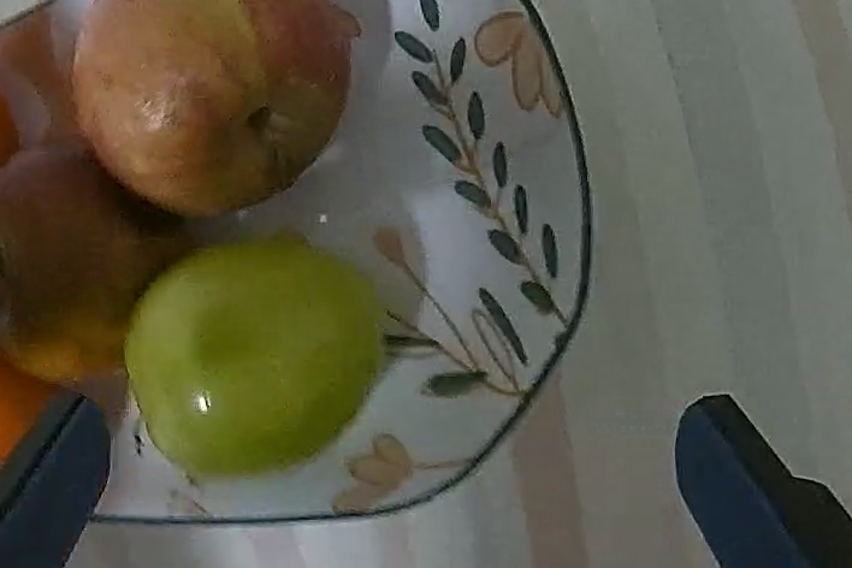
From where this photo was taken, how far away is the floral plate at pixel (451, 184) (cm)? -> 18.6 centimeters
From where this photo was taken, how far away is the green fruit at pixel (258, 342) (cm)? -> 15.0 centimeters
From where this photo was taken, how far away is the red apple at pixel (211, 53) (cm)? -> 14.8 centimeters
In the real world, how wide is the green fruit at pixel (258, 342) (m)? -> 0.057 meters
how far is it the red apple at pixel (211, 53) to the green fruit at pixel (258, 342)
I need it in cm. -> 6.0 centimeters
